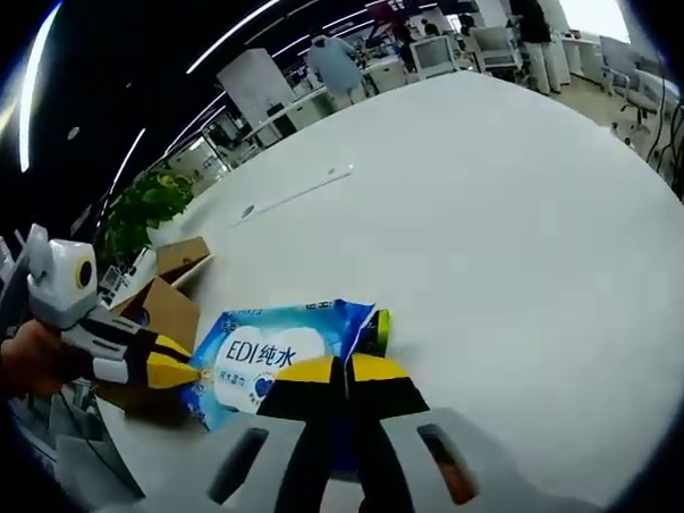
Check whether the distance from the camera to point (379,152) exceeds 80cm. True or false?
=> false
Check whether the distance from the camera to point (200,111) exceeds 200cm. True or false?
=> true
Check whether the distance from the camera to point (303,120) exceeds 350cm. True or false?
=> false
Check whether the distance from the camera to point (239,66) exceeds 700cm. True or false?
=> false
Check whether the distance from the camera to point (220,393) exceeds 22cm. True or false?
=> false
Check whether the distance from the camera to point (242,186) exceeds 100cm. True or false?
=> false
